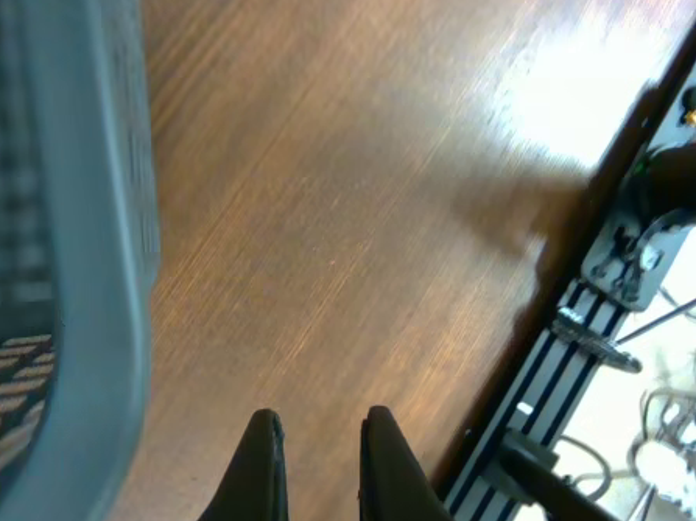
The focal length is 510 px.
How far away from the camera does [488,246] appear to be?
40.5 cm

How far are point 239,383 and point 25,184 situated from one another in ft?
0.649

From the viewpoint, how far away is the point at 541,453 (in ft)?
1.256

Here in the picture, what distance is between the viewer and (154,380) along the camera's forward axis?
36.7cm

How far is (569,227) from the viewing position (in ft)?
1.365

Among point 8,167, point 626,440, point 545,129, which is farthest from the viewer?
point 626,440

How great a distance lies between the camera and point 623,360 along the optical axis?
405 millimetres

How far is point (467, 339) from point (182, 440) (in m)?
0.230

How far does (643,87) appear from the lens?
0.424 meters

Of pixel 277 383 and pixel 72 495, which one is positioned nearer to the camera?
pixel 72 495

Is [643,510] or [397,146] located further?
[643,510]

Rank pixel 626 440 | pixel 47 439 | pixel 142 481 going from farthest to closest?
pixel 626 440 > pixel 142 481 > pixel 47 439

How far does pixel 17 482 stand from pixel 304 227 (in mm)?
293

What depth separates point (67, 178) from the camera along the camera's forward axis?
99 mm

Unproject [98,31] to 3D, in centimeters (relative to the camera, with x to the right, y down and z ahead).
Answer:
(-5.0, -4.6, 10.1)

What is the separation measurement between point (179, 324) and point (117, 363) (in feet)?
0.918

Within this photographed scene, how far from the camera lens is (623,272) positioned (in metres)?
0.400

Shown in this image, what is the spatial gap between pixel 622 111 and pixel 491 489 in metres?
0.328

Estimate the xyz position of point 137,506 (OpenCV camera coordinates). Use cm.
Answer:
(-15.3, 17.9, 36.6)

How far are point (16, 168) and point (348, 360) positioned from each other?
264mm

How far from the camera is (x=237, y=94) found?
0.373m

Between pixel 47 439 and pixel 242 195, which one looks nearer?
pixel 47 439

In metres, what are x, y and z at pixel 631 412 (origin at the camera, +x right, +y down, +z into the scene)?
(0.756, 0.407, 1.334)
